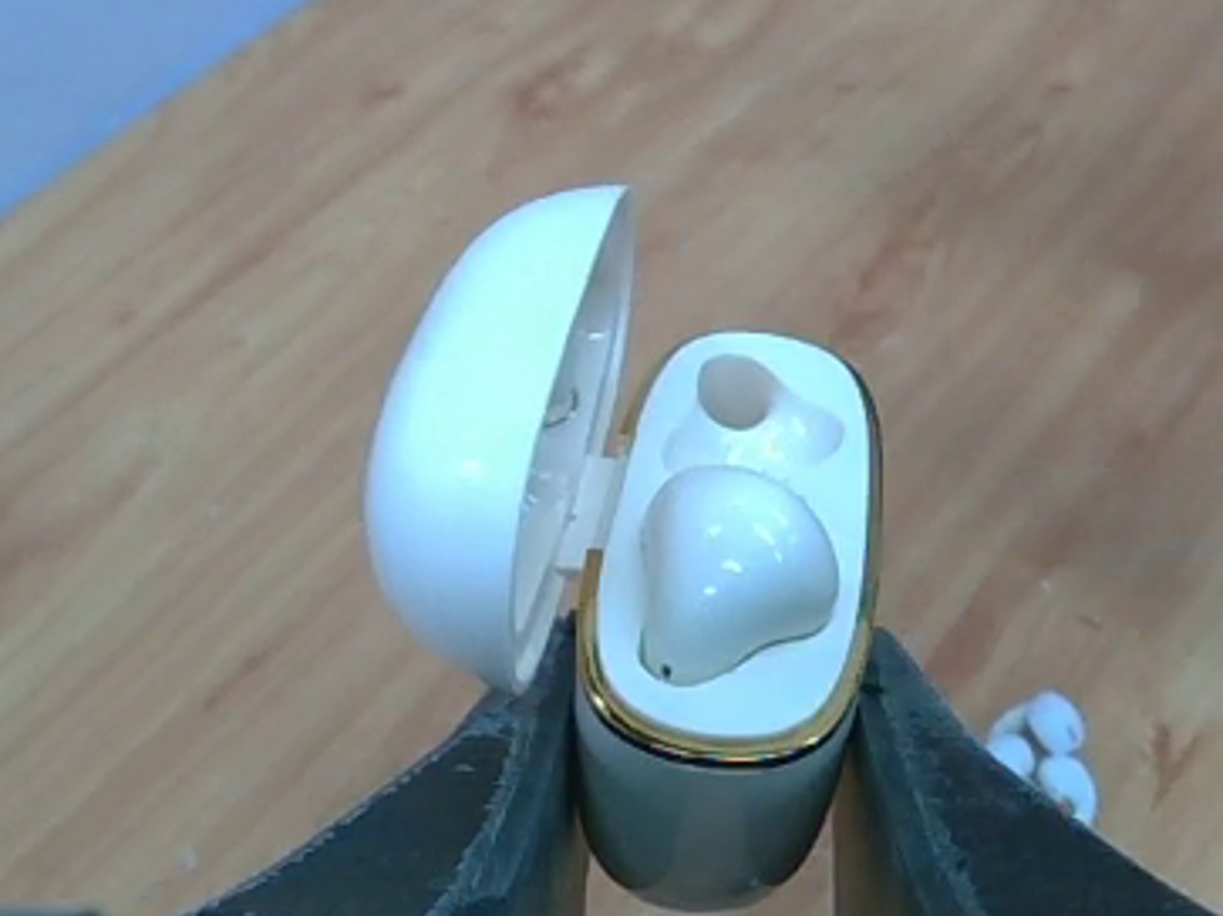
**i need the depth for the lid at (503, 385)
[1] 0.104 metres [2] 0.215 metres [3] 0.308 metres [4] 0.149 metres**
1

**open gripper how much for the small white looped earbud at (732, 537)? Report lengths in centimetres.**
1.4 centimetres.

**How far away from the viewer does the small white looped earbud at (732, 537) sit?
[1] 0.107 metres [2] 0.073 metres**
1

